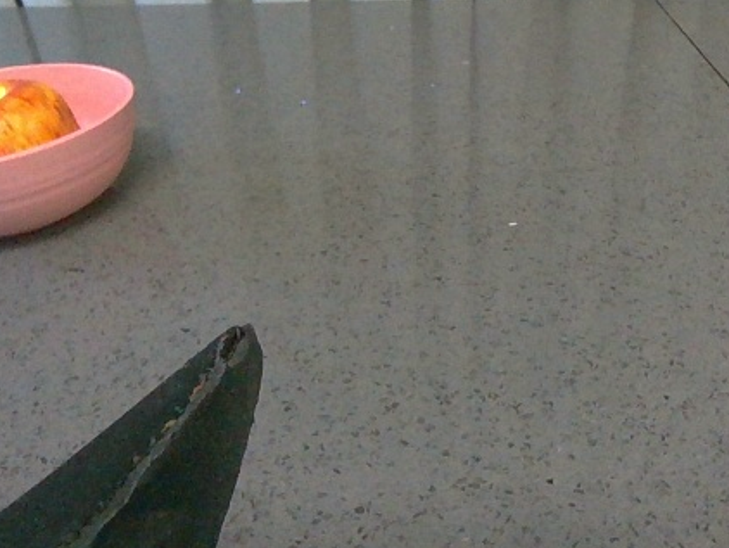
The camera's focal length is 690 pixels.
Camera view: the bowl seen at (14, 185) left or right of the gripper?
In this image, the bowl seen at (14, 185) sits on the gripper's left.

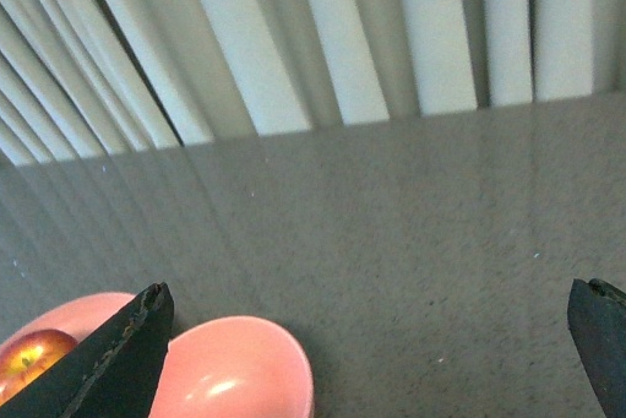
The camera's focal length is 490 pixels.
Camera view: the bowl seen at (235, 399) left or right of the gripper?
In this image, the bowl seen at (235, 399) sits on the gripper's left.

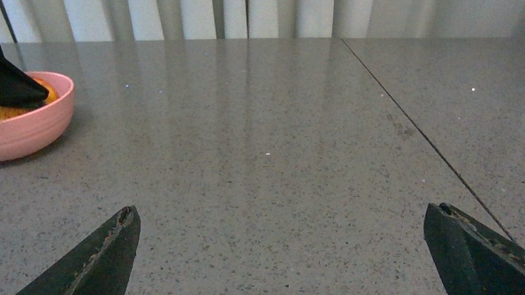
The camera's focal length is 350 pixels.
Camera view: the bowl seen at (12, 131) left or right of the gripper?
In this image, the bowl seen at (12, 131) sits on the gripper's left.

